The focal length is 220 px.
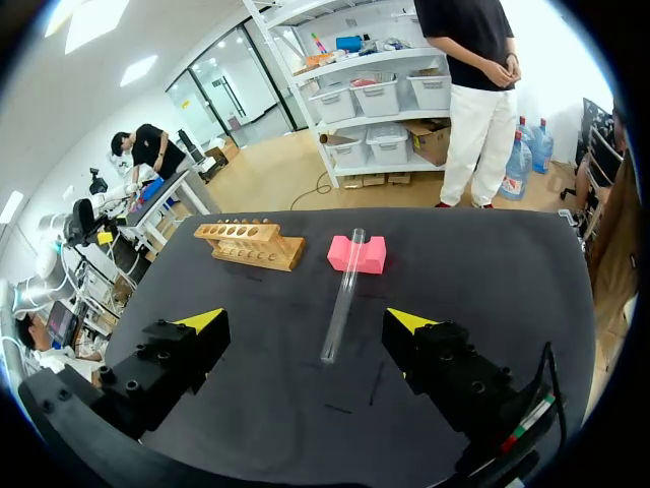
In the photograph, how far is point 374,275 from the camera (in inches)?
12.19

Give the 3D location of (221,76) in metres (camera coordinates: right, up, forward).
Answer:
(-1.813, 3.217, 3.125)

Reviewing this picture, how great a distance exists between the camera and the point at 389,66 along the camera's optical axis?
1.027 meters

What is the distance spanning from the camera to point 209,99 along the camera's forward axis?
134.55 inches

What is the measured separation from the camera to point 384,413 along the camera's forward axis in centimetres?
17.4

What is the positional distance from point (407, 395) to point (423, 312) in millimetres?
110

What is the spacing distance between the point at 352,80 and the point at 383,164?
2.201 feet

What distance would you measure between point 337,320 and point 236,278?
0.238 m

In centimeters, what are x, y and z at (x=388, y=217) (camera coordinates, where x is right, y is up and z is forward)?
(13.9, 3.7, 37.5)

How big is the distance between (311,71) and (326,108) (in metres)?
0.287

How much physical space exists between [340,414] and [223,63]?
4800mm

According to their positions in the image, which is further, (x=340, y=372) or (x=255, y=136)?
(x=255, y=136)

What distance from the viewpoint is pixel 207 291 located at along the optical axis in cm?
42.5

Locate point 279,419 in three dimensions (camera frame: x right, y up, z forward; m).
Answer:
(-0.043, -0.241, 0.206)

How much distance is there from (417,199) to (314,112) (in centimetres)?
98.7

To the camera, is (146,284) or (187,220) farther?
(187,220)

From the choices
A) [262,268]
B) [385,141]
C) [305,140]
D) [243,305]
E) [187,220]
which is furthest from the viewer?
[305,140]

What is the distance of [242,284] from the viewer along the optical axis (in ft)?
1.315

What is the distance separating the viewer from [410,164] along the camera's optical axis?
1.384 m

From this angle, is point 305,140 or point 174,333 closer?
point 174,333

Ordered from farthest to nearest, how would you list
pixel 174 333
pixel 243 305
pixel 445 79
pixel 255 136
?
pixel 255 136 → pixel 445 79 → pixel 243 305 → pixel 174 333

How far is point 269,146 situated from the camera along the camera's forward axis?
10.840ft

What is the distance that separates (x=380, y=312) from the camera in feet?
0.875
